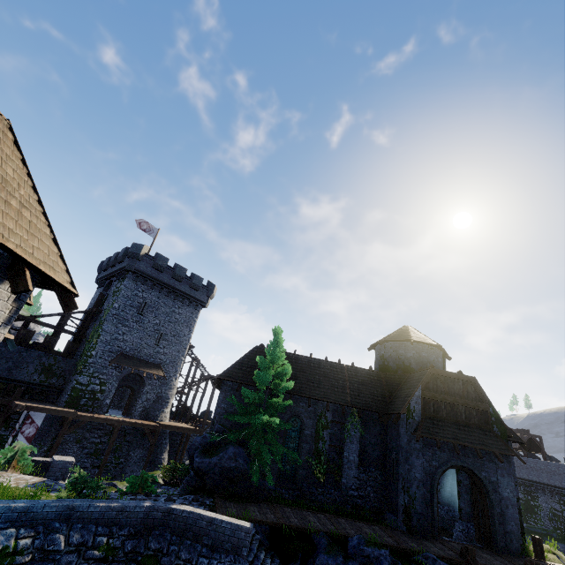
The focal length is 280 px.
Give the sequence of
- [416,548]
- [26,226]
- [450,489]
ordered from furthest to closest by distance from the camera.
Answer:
[450,489]
[416,548]
[26,226]

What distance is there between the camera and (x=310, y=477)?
18062mm

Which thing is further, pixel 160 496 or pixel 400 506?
pixel 400 506

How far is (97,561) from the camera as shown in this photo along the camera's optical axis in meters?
8.31

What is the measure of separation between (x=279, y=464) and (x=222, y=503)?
142 inches

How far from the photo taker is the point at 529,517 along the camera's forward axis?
3716cm

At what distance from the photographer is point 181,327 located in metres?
34.4

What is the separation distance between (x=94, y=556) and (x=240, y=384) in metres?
11.8

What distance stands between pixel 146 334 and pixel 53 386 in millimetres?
8913

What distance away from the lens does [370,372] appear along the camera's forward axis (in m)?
22.8

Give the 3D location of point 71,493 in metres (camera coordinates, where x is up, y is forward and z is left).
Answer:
(-7.76, 10.41, 7.76)

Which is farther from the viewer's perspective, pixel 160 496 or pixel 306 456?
pixel 306 456

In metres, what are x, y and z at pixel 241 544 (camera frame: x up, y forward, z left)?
(-8.81, 9.51, 1.38)

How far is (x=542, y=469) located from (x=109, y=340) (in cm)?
5456

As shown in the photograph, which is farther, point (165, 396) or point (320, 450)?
point (165, 396)

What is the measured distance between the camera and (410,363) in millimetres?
22438

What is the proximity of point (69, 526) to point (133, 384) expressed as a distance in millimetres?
24164

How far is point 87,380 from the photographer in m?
26.5

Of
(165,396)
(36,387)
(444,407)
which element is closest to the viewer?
(444,407)

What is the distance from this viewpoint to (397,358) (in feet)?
75.6

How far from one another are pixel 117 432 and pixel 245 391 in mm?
16756

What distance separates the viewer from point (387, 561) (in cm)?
1127

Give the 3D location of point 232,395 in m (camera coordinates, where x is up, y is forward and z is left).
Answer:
(-7.17, 18.00, 3.18)
